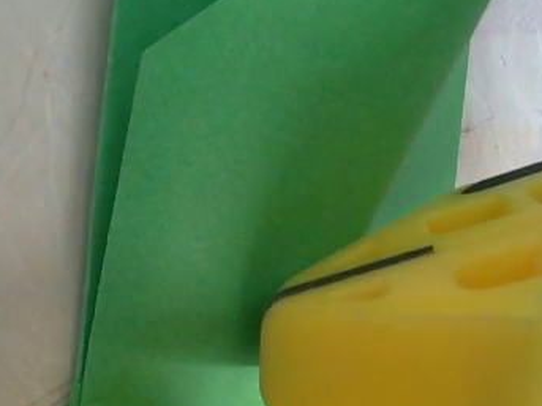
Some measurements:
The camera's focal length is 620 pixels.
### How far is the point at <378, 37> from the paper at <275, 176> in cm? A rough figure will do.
around 3 centimetres

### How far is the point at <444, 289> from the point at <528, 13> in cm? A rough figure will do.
around 13 centimetres

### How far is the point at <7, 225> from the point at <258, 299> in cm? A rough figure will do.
around 4 centimetres

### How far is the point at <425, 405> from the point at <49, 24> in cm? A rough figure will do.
around 6 centimetres

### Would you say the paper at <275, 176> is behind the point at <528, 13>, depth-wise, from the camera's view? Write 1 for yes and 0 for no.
0

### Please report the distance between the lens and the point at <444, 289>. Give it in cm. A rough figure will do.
around 7 centimetres

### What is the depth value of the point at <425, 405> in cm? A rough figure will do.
around 6 centimetres

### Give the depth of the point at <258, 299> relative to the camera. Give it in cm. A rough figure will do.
around 9 centimetres

